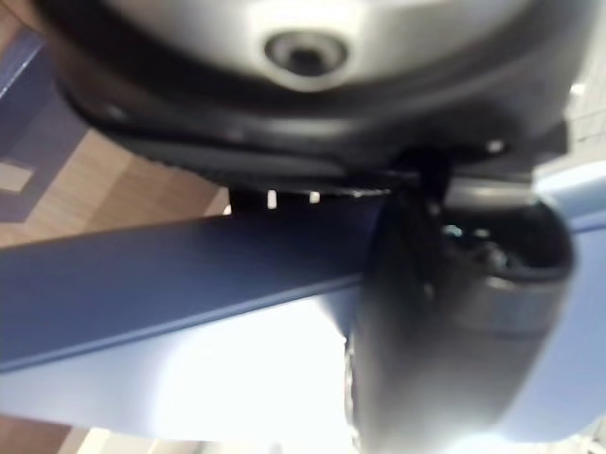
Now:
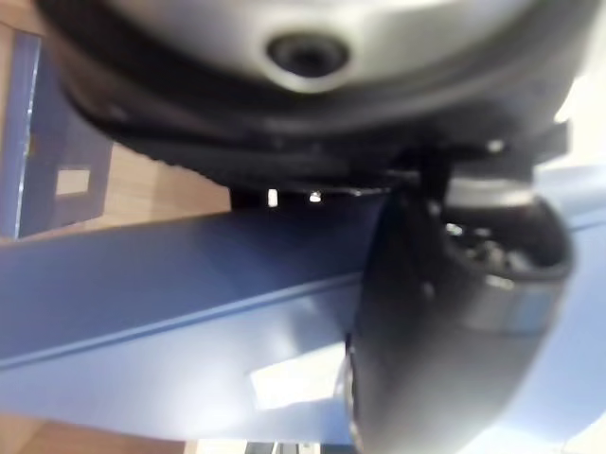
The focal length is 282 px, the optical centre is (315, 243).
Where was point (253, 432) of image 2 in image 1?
out of view
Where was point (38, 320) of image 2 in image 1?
out of view
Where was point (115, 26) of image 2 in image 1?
on the gripper
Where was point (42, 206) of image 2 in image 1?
out of view
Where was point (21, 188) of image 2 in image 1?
out of view
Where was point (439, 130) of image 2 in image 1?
on the gripper
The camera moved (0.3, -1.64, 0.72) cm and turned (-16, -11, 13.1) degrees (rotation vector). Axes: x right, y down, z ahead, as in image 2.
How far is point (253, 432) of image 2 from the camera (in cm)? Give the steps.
Match in image 1: out of view, so can't triangulate
Estimated depth ≈ 9.9 cm
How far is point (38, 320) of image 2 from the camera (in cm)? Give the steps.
Match in image 1: out of view, so can't triangulate
Estimated depth ≈ 7.3 cm
